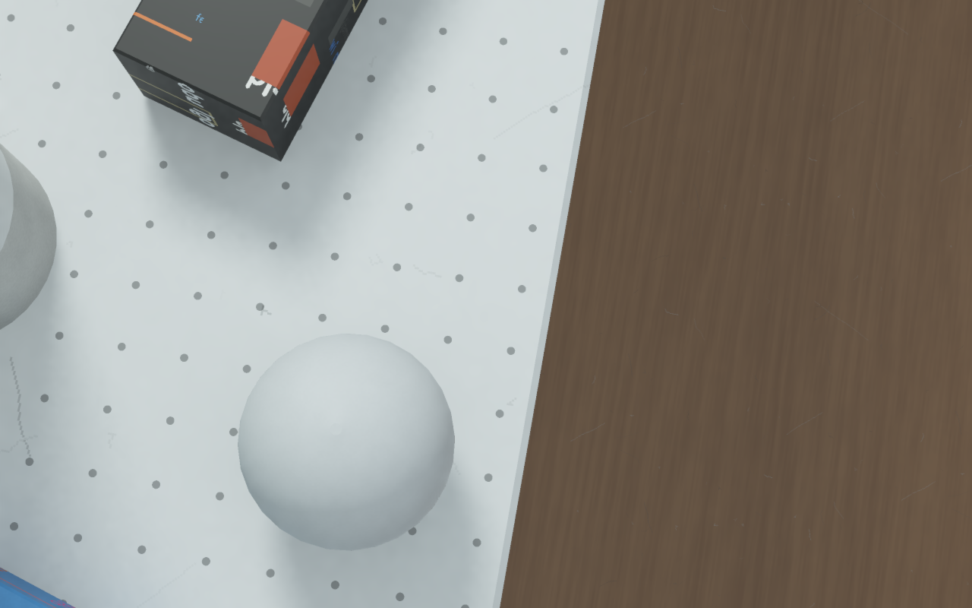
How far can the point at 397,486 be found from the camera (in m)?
0.369

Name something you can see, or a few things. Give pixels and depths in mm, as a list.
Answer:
- ball (346, 441): 363 mm

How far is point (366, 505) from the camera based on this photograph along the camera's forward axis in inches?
14.46

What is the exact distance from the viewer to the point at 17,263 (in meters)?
0.404

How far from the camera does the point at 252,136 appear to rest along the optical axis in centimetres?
42.1

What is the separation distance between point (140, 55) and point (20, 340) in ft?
0.298

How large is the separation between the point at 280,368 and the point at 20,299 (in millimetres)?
91

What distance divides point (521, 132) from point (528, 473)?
892mm

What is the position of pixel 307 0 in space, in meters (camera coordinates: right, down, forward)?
(-0.048, -0.083, 0.405)

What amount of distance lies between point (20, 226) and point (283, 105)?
7.8 cm

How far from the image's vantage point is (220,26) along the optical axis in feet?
1.323

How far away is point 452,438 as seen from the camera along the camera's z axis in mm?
386

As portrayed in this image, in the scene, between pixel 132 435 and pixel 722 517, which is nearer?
pixel 132 435

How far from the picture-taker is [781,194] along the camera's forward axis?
4.443 ft

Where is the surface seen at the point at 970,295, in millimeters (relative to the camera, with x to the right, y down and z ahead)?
(435, -8, 1335)

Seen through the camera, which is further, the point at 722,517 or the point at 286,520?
the point at 722,517

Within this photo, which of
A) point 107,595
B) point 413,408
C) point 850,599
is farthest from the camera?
point 850,599

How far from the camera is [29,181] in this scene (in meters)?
0.417
